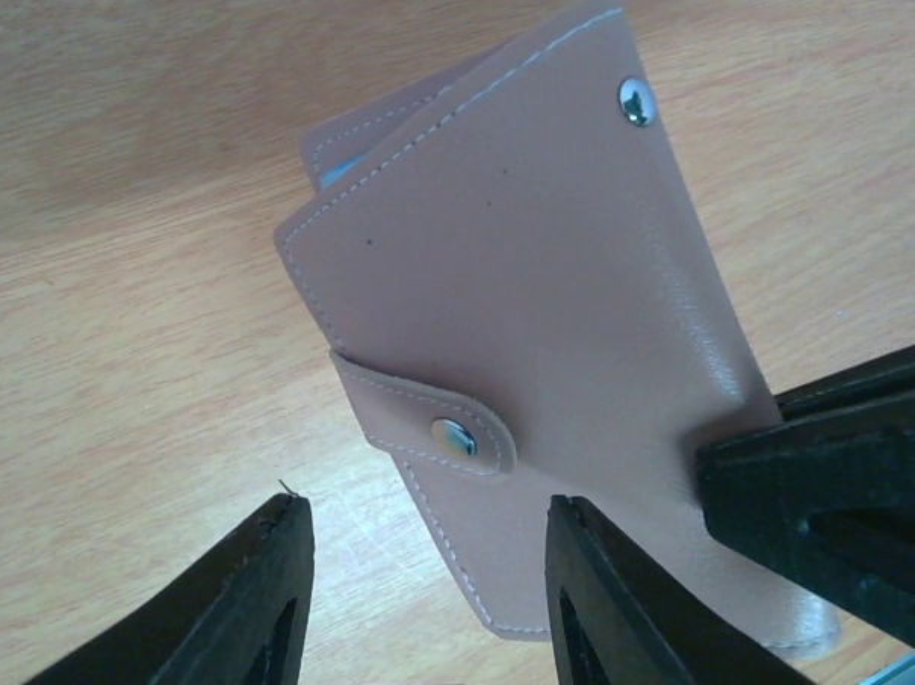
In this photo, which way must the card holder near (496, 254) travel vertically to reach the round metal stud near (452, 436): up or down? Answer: down
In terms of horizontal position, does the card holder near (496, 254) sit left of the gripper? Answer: Nope
